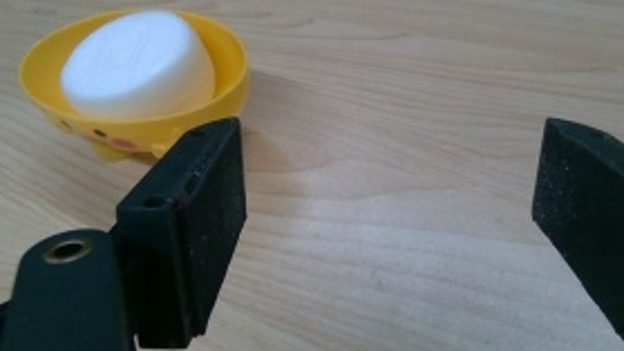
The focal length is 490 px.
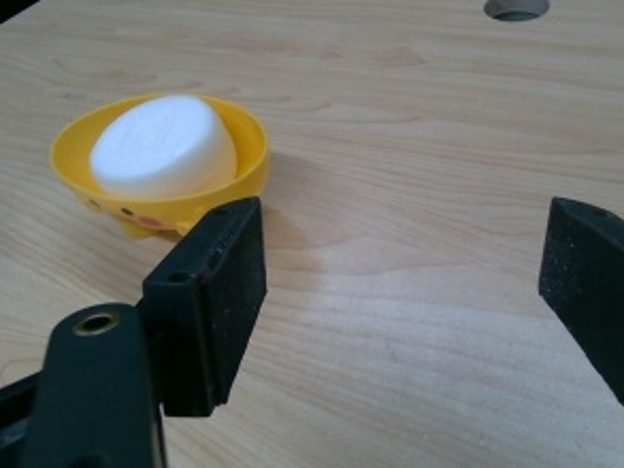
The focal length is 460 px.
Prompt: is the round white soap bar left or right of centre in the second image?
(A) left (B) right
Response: (A)

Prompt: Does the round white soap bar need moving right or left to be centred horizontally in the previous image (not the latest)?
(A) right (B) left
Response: (A)

